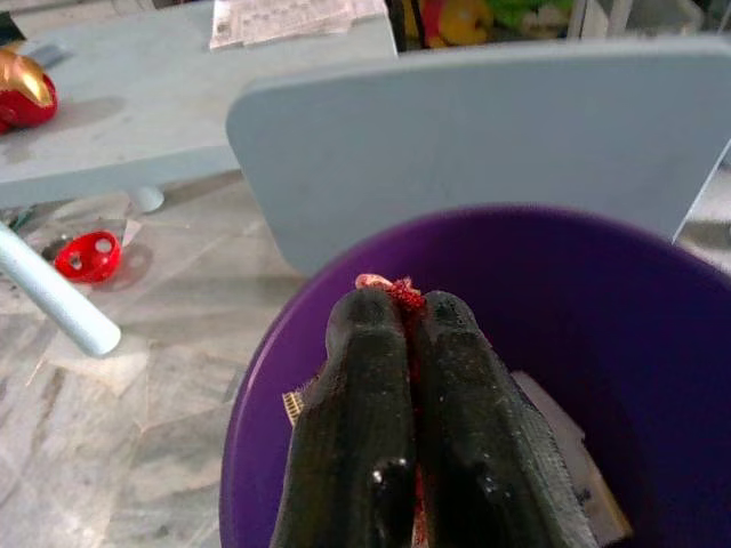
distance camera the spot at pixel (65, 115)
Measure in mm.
719 millimetres
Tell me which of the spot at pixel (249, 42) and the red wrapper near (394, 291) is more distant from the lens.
the spot at pixel (249, 42)
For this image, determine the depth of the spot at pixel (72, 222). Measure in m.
1.285 metres
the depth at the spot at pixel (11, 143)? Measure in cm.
68.9 centimetres
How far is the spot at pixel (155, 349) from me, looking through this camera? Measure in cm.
100.1 centimetres
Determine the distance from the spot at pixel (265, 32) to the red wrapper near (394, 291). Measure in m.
0.832 metres
